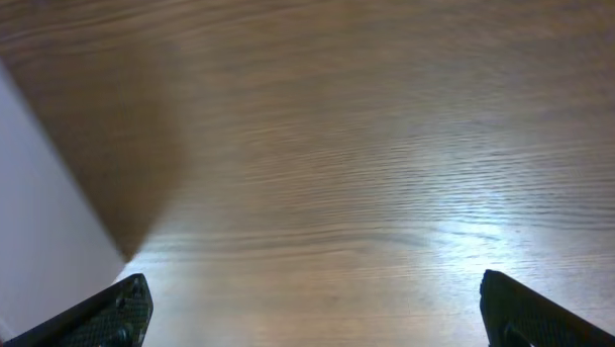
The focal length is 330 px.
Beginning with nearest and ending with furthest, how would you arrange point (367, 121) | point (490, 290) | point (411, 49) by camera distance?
point (490, 290) → point (411, 49) → point (367, 121)

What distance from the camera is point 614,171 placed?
0.660 ft

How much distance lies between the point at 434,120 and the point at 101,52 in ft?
0.679

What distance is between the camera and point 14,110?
21.1 cm

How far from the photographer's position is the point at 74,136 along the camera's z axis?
0.225 m

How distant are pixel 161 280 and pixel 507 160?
0.282 meters

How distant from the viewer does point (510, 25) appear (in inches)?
6.74

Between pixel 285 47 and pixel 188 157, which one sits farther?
pixel 188 157

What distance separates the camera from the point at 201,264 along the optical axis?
0.882 ft

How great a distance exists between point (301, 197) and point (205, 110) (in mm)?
86

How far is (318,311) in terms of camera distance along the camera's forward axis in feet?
0.918

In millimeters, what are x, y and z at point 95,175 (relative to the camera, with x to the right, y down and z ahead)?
(-156, 1, 239)

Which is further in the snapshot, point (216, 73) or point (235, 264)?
point (235, 264)

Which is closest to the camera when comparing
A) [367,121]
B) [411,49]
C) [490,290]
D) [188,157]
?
[490,290]

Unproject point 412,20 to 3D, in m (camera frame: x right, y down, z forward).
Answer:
(0.056, -0.082, 0.175)

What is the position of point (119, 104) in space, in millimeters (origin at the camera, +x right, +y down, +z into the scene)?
(-122, -45, 212)

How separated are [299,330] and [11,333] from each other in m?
0.200

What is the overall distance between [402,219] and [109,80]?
8.42 inches

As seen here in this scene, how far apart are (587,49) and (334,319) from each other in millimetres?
254

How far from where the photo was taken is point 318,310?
27.9 centimetres

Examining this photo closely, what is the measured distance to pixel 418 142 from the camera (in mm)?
204

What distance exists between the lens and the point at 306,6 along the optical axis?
0.176 meters

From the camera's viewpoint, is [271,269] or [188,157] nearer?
[188,157]
